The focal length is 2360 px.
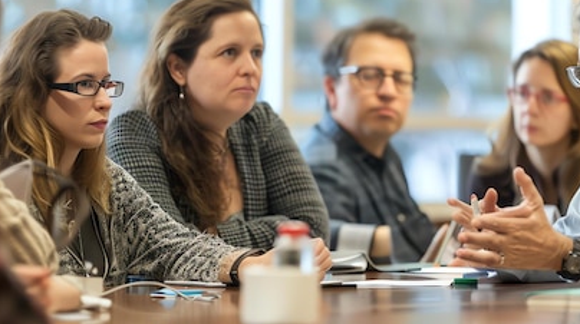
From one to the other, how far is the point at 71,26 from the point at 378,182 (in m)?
3.55

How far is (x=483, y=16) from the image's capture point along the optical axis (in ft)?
39.3

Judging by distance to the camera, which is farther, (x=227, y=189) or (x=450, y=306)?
(x=227, y=189)

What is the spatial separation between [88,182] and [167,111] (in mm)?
1464

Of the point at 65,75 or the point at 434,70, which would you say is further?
the point at 434,70

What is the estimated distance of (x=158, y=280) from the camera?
17.9 feet

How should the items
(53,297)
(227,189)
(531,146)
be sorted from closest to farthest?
(53,297), (227,189), (531,146)

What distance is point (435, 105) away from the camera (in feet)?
38.1

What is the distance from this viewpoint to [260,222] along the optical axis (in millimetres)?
6694

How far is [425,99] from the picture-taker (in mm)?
11583

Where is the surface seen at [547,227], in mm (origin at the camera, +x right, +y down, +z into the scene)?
(548, 139, 5013)

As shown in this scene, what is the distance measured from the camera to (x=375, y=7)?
1134 cm

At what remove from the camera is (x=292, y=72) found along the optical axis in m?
10.7

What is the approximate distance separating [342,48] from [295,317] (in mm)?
6182

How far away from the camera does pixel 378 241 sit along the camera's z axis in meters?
8.03

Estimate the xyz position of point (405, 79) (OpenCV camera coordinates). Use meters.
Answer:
(0.46, -0.33, 9.42)

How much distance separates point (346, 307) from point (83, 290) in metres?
0.55

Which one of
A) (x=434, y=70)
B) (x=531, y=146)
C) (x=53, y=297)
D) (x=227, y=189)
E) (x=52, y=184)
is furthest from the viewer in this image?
(x=434, y=70)

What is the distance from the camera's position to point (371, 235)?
8.08 meters

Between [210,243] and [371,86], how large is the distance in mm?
3860

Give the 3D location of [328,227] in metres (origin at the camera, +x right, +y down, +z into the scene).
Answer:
(0.12, 0.20, 7.15)

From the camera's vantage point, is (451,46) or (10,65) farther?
(451,46)

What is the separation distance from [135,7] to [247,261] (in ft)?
16.2
